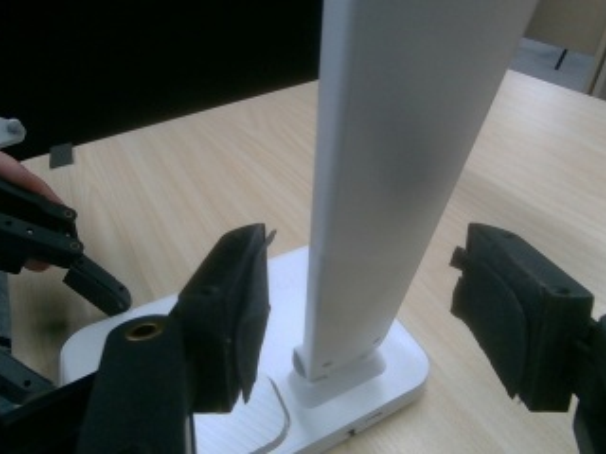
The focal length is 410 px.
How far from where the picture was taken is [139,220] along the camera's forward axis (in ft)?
1.100

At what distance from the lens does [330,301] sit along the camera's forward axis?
0.147 metres

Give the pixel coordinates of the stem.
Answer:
(392, 178)

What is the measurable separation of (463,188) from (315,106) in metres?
0.211

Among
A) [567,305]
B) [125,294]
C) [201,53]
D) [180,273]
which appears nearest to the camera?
[567,305]

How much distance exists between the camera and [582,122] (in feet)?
1.362

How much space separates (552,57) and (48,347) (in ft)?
9.060

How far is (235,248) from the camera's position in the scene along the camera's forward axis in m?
0.087

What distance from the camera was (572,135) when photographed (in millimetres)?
396

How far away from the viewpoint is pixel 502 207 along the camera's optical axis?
316 millimetres

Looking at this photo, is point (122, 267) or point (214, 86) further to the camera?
point (214, 86)

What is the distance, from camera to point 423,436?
0.180 meters

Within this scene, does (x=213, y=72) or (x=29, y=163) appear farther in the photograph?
(x=213, y=72)

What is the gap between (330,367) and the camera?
19.8 cm

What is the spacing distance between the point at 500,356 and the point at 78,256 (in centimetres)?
24.5

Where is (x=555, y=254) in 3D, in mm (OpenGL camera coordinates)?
(175, -19, -273)

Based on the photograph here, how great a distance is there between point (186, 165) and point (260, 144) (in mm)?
75

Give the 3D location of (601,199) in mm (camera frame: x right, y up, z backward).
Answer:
(241, 22, -316)
